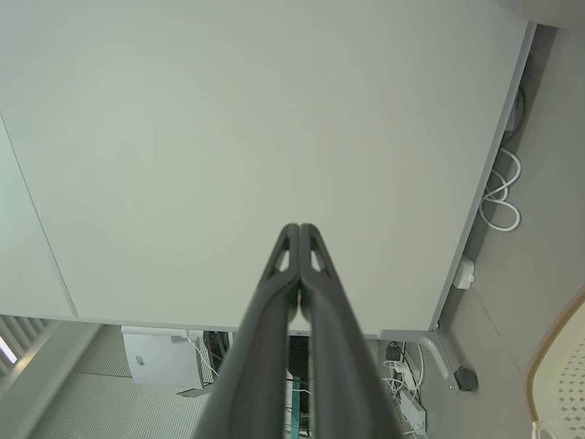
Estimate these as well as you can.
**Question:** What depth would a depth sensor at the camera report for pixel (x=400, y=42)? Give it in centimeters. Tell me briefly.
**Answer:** 58.4 centimeters from the camera.

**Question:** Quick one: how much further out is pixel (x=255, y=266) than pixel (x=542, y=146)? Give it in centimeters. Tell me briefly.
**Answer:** Close to 25.1 centimeters.

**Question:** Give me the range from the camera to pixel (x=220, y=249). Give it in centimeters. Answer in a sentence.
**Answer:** I'd estimate 84.7 centimeters.

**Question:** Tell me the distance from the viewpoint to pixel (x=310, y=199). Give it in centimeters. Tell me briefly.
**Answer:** 75.9 centimeters from the camera.

